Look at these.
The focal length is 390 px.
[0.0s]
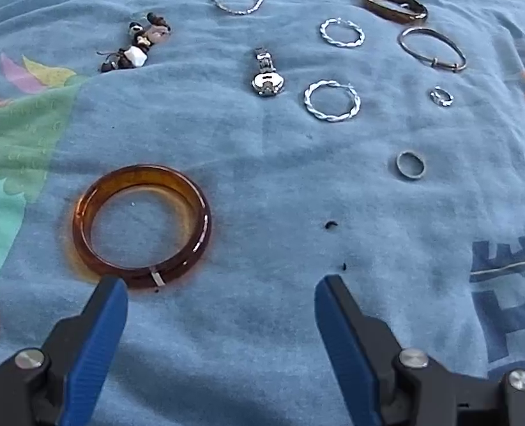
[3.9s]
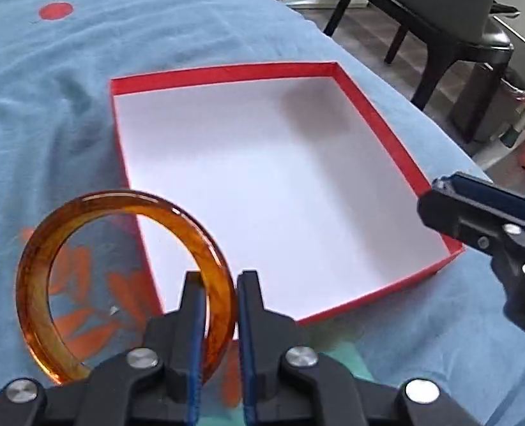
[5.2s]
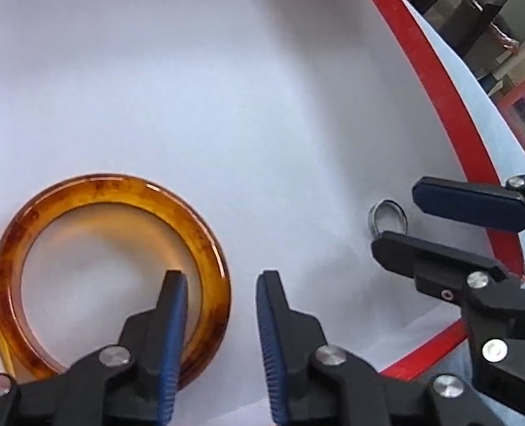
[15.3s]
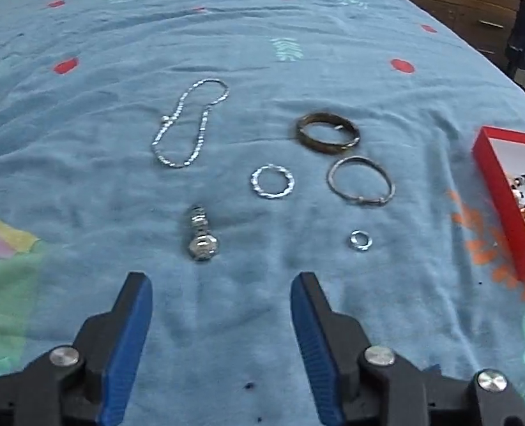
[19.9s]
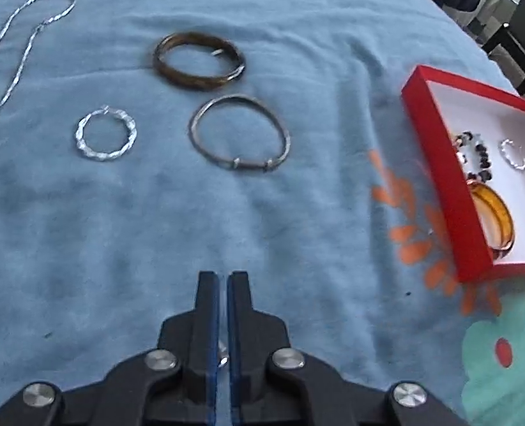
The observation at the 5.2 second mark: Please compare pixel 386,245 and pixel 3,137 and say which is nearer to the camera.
pixel 3,137

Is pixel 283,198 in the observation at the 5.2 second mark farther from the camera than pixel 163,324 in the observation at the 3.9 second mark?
yep

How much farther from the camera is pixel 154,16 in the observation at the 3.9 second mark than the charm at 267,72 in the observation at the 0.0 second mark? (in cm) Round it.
12

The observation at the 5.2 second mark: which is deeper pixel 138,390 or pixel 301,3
pixel 301,3

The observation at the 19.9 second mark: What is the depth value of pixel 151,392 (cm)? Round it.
7

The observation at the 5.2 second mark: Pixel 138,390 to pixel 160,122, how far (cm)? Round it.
10

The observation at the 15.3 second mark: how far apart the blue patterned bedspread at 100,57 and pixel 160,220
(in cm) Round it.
34

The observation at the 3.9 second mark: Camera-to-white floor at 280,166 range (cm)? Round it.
31

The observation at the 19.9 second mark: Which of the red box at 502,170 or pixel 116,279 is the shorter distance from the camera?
pixel 116,279

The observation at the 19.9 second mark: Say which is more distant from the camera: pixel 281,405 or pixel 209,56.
pixel 209,56

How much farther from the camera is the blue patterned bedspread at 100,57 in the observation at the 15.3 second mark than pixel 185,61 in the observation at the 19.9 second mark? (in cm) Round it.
23

